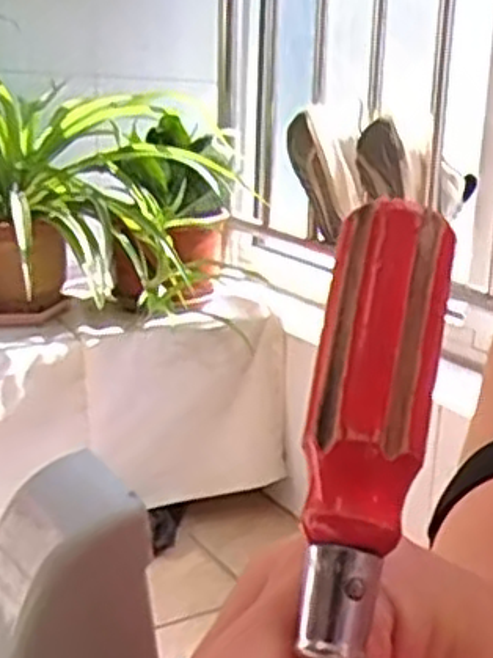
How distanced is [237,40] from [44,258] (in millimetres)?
466

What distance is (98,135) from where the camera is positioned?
4.292ft

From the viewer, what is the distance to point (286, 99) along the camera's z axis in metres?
1.372

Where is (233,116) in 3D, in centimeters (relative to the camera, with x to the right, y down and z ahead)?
(-1.9, -33.5, 148.2)

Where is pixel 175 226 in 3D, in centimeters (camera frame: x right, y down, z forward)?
(-9.3, -13.4, 123.5)

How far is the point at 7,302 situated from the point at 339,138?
48.7cm

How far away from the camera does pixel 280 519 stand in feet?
4.177

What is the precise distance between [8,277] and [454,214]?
1.877 feet

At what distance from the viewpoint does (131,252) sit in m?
1.239

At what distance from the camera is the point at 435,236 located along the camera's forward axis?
6.56 inches

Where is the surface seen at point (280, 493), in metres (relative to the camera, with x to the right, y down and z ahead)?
(0.049, 0.234, 1.295)

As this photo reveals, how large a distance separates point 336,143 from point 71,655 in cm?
107.4

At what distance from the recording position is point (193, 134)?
4.151 ft

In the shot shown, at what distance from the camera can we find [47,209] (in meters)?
1.225

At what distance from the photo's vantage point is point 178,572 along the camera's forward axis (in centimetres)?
115.1

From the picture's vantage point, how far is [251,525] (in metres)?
1.244

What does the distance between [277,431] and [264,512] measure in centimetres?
11.4

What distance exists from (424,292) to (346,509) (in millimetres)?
41
